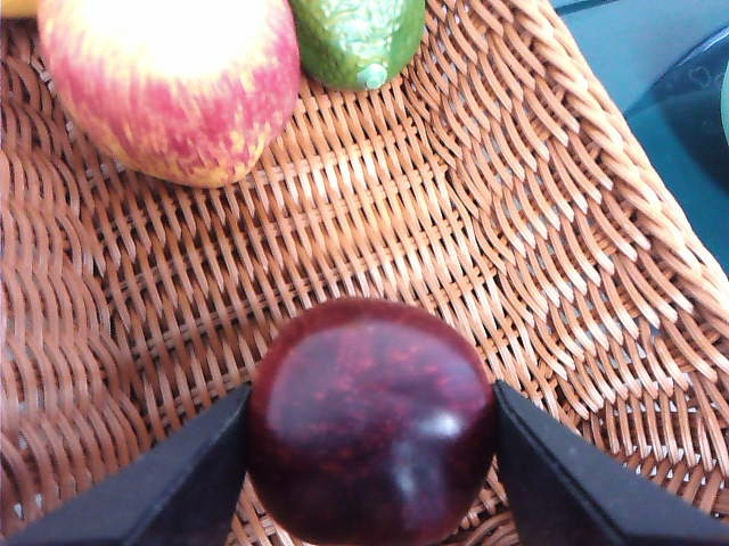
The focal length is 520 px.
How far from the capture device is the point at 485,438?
0.338ft

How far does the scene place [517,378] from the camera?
181mm

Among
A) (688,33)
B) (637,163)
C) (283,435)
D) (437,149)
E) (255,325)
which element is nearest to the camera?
(283,435)

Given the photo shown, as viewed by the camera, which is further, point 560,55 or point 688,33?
point 688,33

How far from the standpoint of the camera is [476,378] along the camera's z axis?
4.16 inches

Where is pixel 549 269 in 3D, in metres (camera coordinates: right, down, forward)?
(0.058, -0.002, 0.172)

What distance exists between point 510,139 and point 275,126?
0.258 feet

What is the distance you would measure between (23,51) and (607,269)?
0.209 m

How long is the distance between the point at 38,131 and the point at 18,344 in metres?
0.082

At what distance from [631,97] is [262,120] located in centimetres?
17.5

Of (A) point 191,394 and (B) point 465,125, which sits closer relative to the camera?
(A) point 191,394

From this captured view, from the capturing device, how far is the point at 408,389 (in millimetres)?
98

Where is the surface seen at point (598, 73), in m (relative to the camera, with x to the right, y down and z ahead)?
(0.102, -0.091, 0.237)

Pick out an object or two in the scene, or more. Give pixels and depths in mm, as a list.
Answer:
- basket (547,228): 170 mm
- apple (172,85): 130 mm
- plum (370,422): 95 mm
- green fruit (355,39): 163 mm

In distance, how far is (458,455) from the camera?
9.8 centimetres

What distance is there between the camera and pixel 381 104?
8.06 inches

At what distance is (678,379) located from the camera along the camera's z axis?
0.487 ft

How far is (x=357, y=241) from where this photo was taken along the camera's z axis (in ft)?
0.616
